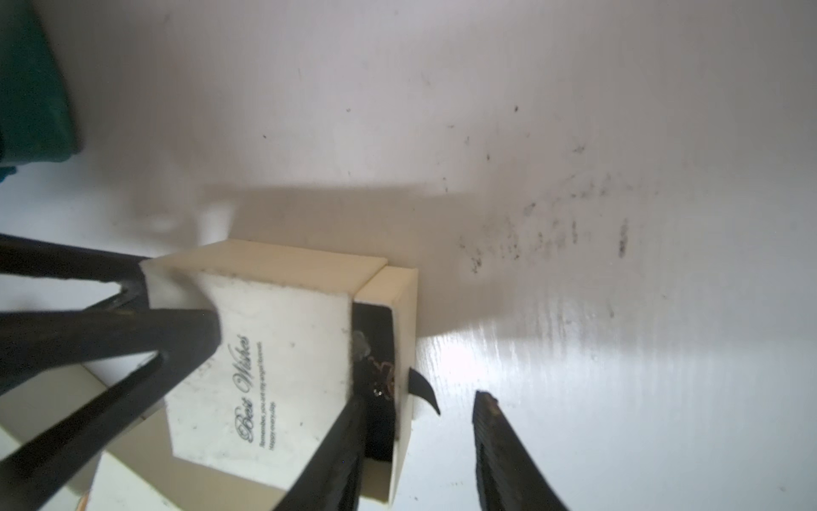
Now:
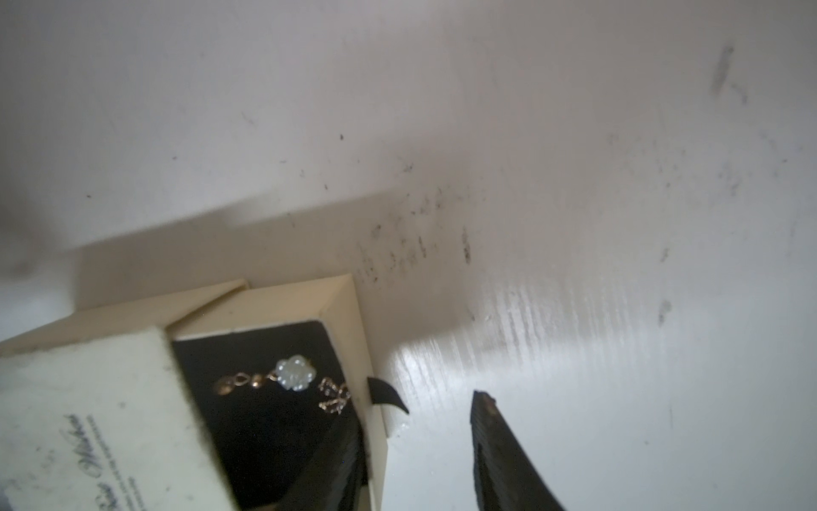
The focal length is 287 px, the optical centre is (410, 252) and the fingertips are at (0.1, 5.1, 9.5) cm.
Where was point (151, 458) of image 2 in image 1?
[298, 394]
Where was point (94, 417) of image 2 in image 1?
[263, 345]
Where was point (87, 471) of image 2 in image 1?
[238, 384]
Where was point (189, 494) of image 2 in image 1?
[316, 435]
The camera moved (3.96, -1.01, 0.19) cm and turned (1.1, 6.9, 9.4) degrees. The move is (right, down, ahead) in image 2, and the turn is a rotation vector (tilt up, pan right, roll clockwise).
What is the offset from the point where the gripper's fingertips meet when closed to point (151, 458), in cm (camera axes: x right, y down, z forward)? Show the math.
Match in image 1: (298, 394)
Lens distortion: small
Corrected for the turn = (298, 394) rotated by (-1.1, -6.9, -9.4) degrees = (282, 429)
Shift in x = 282 − 151 = 131 px
Pixels from centre = 282 − 410 = -128 px
Depth = (focal length × move right − pixels from centre × move ahead) ÷ shift = (287 × 3.96 − (-128) × 0.19) ÷ 131 = (1136.52 − (-24.32)) ÷ 131 = 1160.84 ÷ 131 = 8.9 cm
Right of the camera ≈ -8.0 cm
Down from the camera ≈ 5.9 cm
Offset = (right, down, depth) − fingertips = (-8.0, 5.9, 8.9) − (0.1, 5.1, 9.5) = (-8.1, 0.8, -0.6) cm
If I closed now, would that point be between the fingertips? no
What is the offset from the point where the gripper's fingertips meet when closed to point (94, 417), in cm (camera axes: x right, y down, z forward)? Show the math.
Match in image 1: (263, 345)
Lens distortion: small
Corrected for the turn = (263, 345) rotated by (-1.1, -6.9, -9.4) degrees = (235, 385)
Shift in x = 235 − 94 = 141 px
Pixels from centre = 235 − 410 = -175 px
Depth = (focal length × move right − pixels from centre × move ahead) ÷ shift = (287 × 3.96 − (-175) × 0.19) ÷ 141 = (1136.52 − (-33.25)) ÷ 141 = 1169.77 ÷ 141 = 8.3 cm
Right of the camera ≈ -9.2 cm
Down from the camera ≈ 4.5 cm
Offset = (right, down, depth) − fingertips = (-9.2, 4.5, 8.3) − (0.1, 5.1, 9.5) = (-9.3, -0.6, -1.2) cm
If I closed now, would that point be between the fingertips? no
